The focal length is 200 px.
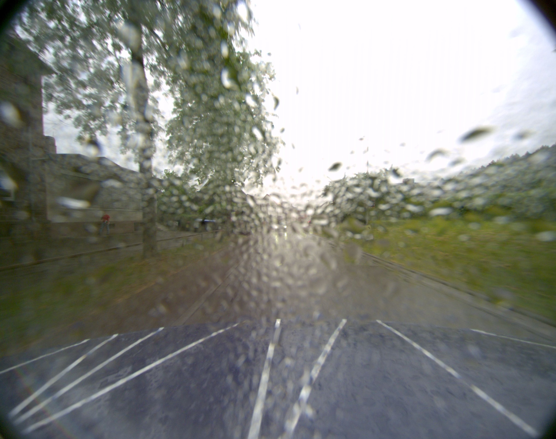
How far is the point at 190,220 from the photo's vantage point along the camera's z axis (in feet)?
73.2

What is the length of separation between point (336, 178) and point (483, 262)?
49.8ft

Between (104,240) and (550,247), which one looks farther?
(104,240)

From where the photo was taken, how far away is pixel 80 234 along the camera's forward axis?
42.1 feet

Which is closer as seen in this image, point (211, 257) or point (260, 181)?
point (211, 257)

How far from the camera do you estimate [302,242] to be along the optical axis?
1500 centimetres

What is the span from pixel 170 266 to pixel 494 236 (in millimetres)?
11714

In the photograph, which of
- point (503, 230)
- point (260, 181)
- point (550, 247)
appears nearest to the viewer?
point (550, 247)

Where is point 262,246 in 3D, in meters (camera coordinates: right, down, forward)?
(-1.09, 1.66, 12.83)

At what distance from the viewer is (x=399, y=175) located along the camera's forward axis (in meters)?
16.6

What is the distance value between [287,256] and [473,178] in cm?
4726

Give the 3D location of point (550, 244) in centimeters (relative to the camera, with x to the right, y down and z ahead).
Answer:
(759, 65, 545)

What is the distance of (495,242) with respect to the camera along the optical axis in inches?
267

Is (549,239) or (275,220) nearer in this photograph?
(549,239)

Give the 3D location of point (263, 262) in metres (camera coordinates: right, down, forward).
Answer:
(-0.62, 1.67, 7.92)

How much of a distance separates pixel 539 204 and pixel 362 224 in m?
11.4

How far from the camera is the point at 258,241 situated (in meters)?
15.7

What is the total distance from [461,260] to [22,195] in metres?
19.5

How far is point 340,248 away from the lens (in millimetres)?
12007

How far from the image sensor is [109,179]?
49.1ft

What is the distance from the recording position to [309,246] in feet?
41.1

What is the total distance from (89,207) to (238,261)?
505 inches

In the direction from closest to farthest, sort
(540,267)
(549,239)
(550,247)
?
(540,267)
(550,247)
(549,239)
